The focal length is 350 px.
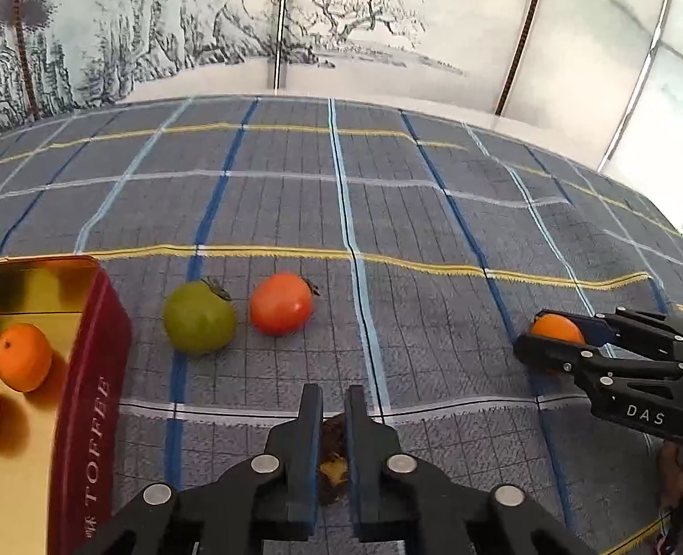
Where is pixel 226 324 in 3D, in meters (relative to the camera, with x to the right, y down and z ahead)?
(-0.057, 0.023, 0.166)

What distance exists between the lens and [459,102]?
674 millimetres

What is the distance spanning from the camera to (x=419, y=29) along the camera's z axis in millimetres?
550

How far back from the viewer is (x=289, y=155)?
332mm

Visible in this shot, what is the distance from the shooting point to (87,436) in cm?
10.6

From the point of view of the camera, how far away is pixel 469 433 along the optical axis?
0.164m

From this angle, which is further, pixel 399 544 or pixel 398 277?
pixel 398 277

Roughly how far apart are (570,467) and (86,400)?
0.835 feet

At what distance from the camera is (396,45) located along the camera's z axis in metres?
0.573

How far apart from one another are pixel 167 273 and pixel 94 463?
131 millimetres

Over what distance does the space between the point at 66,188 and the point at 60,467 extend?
0.302 metres

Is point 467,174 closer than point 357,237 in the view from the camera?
No

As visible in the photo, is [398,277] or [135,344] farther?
[398,277]

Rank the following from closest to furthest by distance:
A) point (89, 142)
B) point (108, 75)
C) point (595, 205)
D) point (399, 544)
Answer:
point (399, 544), point (89, 142), point (595, 205), point (108, 75)

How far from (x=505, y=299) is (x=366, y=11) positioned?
58.7cm

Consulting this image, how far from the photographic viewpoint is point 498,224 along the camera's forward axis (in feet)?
0.998

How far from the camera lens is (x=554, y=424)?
171 mm

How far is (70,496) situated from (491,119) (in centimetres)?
71.5

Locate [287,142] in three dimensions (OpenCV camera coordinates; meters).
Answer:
(-0.056, -0.146, 0.353)

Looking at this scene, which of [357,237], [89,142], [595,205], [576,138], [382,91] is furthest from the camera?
[576,138]

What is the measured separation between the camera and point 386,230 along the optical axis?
0.269 m

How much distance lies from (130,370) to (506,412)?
21.2cm

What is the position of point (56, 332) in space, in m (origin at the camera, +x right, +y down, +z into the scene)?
(-0.178, 0.030, 0.164)
